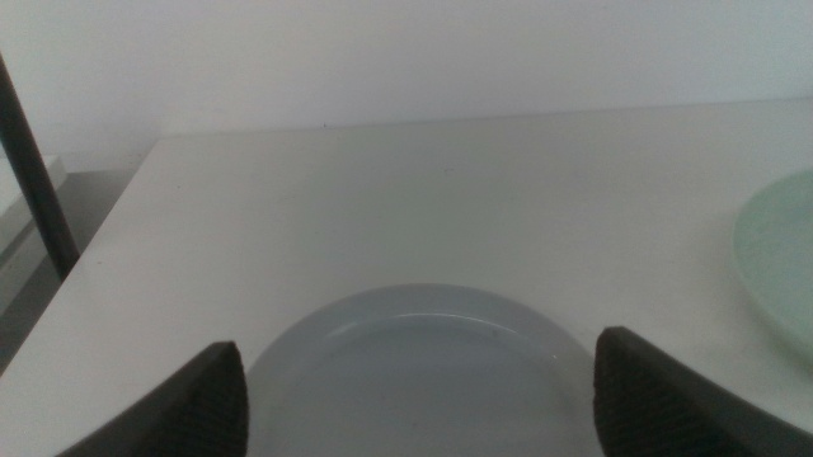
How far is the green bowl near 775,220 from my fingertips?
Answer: about 41.4 centimetres
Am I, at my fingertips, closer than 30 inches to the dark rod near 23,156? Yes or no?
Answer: yes
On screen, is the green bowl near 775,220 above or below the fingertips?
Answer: above
